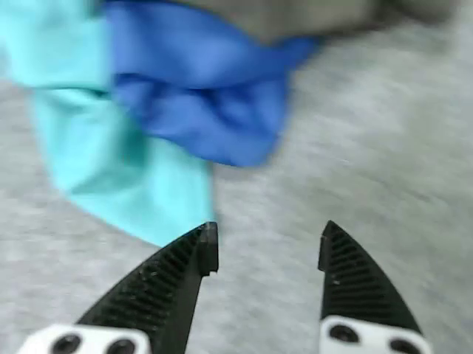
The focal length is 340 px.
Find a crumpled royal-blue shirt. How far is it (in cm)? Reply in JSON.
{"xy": [200, 96], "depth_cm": 18.2}
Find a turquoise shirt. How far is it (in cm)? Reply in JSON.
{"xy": [111, 170], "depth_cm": 18.6}
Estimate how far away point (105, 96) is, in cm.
18.3
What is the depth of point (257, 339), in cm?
20.2
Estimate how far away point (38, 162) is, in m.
0.211
